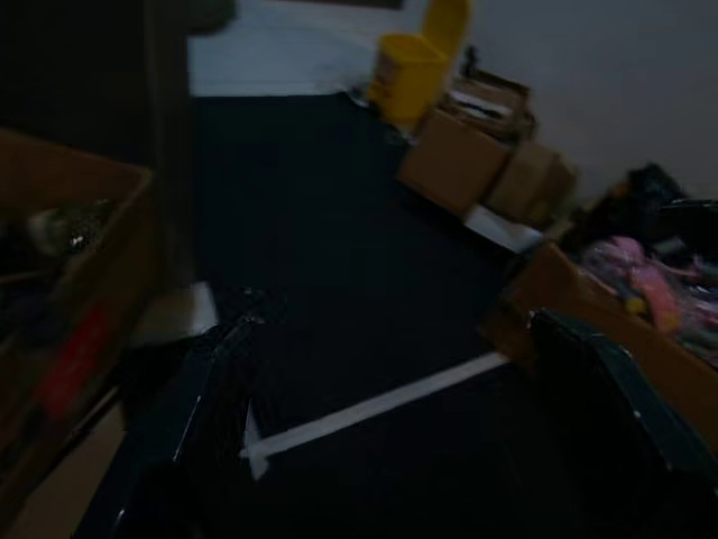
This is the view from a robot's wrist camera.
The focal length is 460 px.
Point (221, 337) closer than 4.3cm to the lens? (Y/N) N
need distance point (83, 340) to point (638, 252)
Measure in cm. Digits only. 96.0
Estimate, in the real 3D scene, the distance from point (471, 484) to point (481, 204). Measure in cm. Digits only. 74.3
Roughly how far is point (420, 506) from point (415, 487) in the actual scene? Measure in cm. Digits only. 3.2
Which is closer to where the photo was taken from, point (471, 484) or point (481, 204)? point (471, 484)
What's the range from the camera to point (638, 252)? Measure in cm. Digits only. 92.5
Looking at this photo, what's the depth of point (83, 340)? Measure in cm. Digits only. 39.4
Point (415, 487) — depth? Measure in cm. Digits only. 83.3
